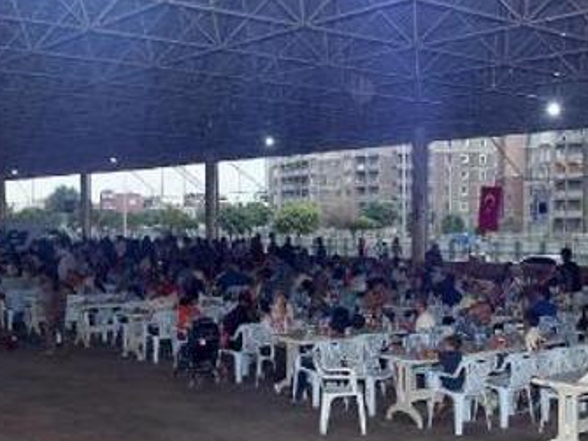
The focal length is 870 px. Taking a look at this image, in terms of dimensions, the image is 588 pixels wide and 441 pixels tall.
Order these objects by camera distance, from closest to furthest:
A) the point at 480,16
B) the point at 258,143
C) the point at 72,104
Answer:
the point at 480,16
the point at 72,104
the point at 258,143

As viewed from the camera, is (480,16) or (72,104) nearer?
(480,16)

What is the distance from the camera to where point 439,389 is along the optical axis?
28.3 ft

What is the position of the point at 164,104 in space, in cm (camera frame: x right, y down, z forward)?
(-355, -319, 2488)

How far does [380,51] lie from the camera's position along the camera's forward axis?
16.8 meters

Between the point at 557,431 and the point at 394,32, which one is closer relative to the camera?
the point at 557,431

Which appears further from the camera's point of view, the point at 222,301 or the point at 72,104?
the point at 72,104

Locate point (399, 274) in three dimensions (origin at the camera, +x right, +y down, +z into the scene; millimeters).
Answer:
(2151, 1108, 17573)

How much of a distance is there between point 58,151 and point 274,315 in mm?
31580

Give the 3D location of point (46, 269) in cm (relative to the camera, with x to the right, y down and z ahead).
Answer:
(-482, 99, 1765)

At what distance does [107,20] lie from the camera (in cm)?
1502

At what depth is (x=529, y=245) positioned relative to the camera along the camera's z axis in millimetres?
38047

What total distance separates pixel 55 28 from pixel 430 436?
11.6m

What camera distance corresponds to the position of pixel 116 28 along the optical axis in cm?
1597

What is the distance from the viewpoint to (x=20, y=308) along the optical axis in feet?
52.9

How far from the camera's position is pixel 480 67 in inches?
692

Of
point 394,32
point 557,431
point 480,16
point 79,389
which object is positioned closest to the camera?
point 557,431

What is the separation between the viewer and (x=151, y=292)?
1499 cm

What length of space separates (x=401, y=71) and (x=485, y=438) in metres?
11.7

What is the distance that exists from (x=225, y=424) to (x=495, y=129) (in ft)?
66.6

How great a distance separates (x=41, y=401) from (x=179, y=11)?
810cm

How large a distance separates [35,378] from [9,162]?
3822 centimetres

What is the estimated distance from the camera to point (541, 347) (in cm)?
955
